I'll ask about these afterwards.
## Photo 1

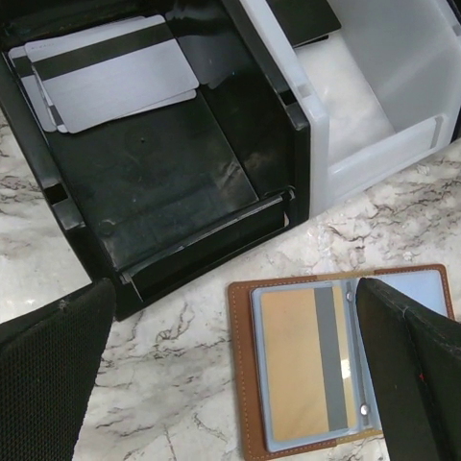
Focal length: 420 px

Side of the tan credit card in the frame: right.
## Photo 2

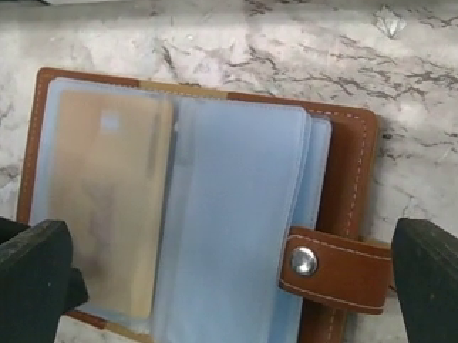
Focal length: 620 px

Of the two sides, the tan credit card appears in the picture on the left.
